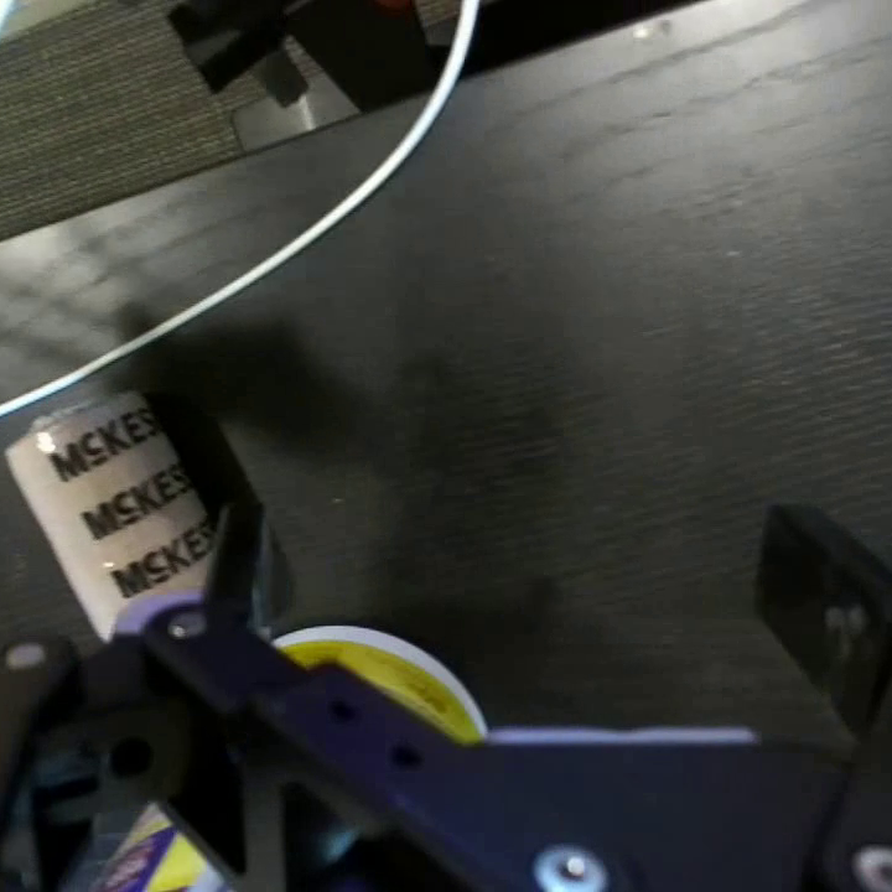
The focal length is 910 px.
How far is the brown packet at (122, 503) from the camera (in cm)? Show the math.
Real span ≈ 5.1 cm
Endpoints: (49, 542), (186, 470)
Span in the image = sqrt((186 - 49)^2 + (542 - 470)^2) = 155 px
Depth = focal length * real span / span in the image = 910 * 5.1 / 155 = 29.9 cm
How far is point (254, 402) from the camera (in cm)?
33.1
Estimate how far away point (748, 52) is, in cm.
28.5
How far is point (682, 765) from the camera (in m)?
0.093
